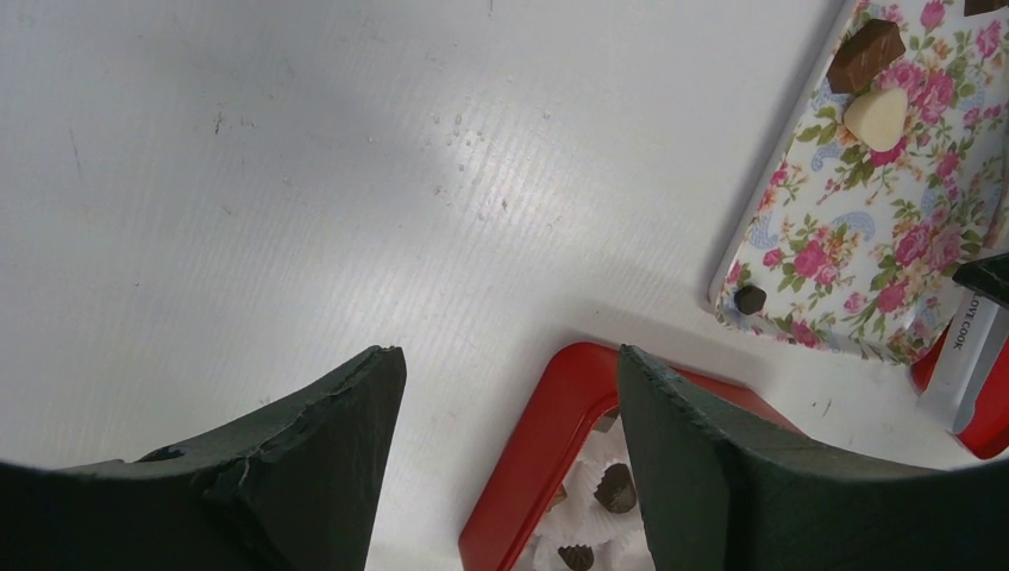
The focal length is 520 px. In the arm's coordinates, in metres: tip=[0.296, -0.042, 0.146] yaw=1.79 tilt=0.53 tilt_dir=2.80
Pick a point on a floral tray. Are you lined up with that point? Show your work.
Floral tray: pixel (866, 220)
Spot straight below the gripper: (432, 224)
Gap right in the image ≈ 0.280 m
Gap up in the image ≈ -0.018 m
Image right, in the arm's axes = (cos(yaw), sin(yaw)) = (cos(1.79), sin(1.79)) = (-0.217, 0.976)
Image up, in the arm's axes = (-sin(yaw), cos(yaw)) = (-0.976, -0.217)
Move = gap right × image right + gap up × image up = 0.280 × (-0.217, 0.976) + (-0.018) × (-0.976, -0.217) = (-0.043, 0.277) m
Target = tip + move = (0.296, -0.042) + (-0.043, 0.277) = (0.253, 0.235) m
Distance to move = √((-0.043)² + 0.277²) = 0.280 m
Lined up (within 0.02 m)? 0.280 ≥ 0.02, so no
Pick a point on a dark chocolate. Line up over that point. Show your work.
Dark chocolate: pixel (873, 46)
Spot straight below the gripper: (432, 224)
Gap right in the image ≈ 0.234 m
Gap up in the image ≈ 0.083 m
Image right, in the arm's axes = (cos(yaw), sin(yaw)) = (cos(1.79), sin(1.79)) = (-0.217, 0.976)
Image up, in the arm's axes = (-sin(yaw), cos(yaw)) = (-0.976, -0.217)
Move = gap right × image right + gap up × image up = 0.234 × (-0.217, 0.976) + 0.083 × (-0.976, -0.217) = (-0.132, 0.210) m
Target = tip + move = (0.296, -0.042) + (-0.132, 0.210) = (0.164, 0.168) m
Distance to move = √((-0.132)² + 0.210²) = 0.248 m
Already lined up (within 0.02 m)? 0.248 ≥ 0.02, so no
